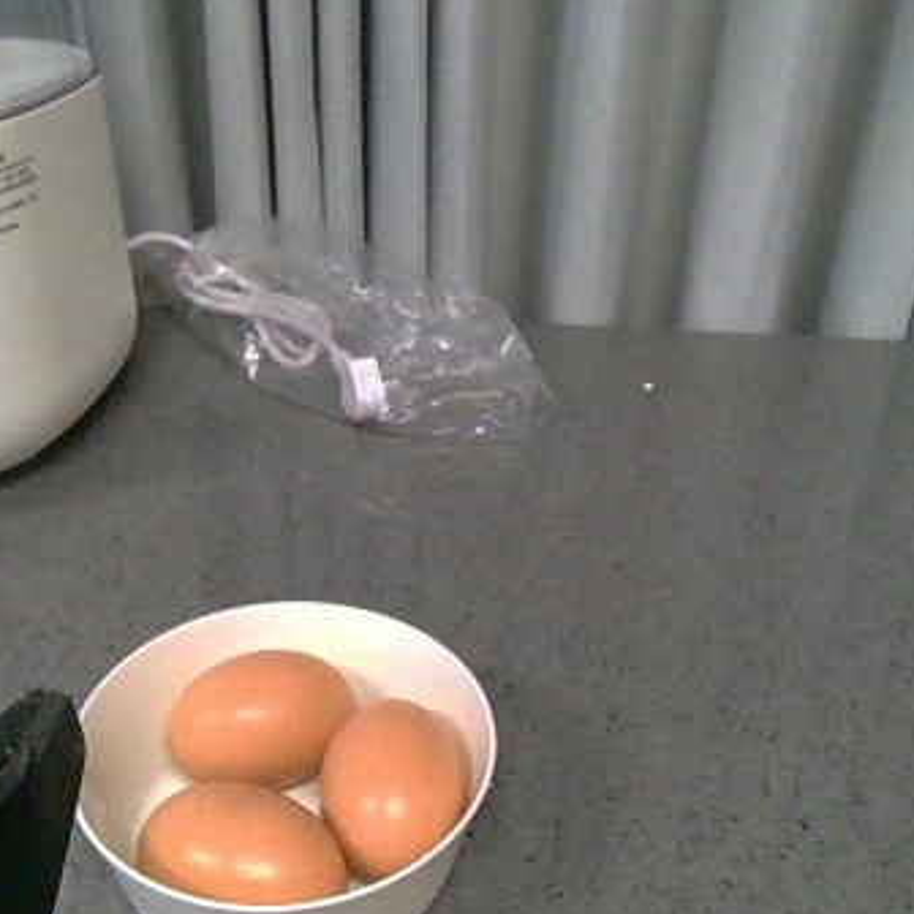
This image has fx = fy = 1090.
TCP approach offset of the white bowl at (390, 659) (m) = 0.196
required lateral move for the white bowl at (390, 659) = left
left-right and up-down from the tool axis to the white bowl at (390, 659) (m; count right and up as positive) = (-0.016, -0.152)
